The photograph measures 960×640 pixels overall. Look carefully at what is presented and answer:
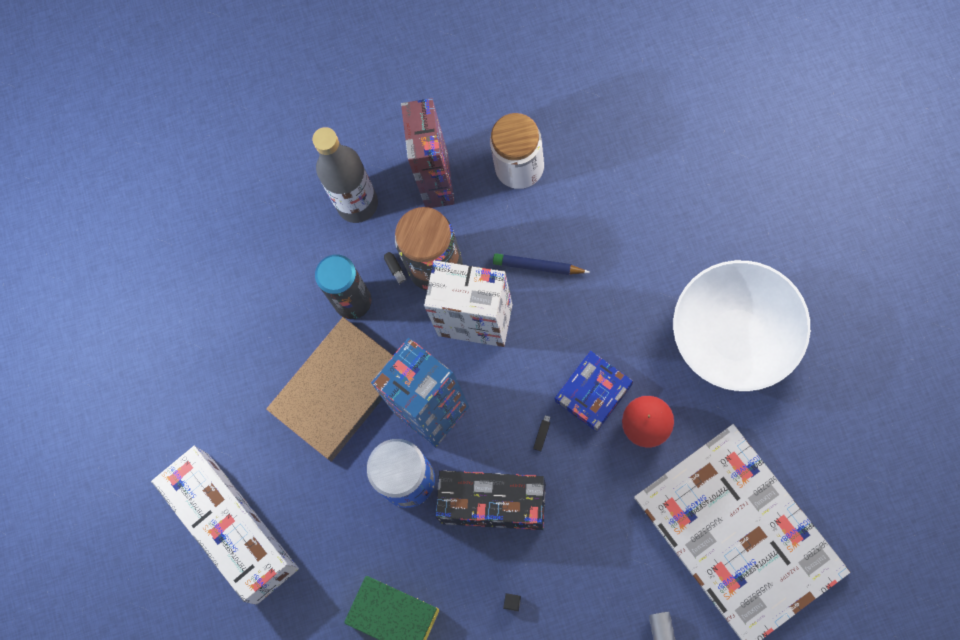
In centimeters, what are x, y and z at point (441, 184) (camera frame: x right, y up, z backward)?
(-5.2, 18.2, -177.3)

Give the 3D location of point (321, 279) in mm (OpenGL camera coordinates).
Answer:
(-203, 52, -1698)

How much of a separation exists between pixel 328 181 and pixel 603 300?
403mm

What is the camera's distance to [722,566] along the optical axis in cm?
167.8

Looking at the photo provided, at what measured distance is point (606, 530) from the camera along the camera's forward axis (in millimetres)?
1717

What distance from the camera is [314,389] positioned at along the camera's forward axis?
69.75 inches

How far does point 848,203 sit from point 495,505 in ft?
2.092

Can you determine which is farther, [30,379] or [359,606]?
[30,379]

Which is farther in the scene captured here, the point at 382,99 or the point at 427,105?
the point at 382,99

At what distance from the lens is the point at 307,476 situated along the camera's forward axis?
1769 millimetres

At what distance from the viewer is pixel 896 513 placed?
169.1 centimetres

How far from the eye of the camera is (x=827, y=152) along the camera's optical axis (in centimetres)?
182.6

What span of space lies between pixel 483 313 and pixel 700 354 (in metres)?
0.311

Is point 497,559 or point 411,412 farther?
point 497,559

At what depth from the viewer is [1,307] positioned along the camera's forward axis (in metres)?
1.870

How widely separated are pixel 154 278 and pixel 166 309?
50 millimetres

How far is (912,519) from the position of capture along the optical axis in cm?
168.7
